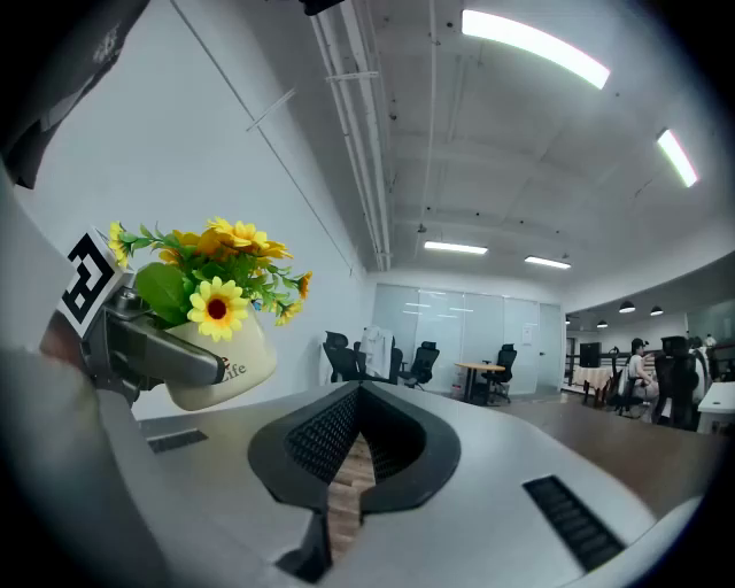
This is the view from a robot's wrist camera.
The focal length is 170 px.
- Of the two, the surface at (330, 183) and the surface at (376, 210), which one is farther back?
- the surface at (376, 210)
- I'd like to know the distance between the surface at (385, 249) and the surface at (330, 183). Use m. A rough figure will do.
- around 1.8 m
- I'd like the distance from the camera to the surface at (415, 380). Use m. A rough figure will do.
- around 3.0 m
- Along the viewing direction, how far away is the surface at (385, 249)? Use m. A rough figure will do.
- around 3.4 m
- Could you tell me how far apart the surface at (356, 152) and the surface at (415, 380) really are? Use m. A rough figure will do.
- around 3.6 m
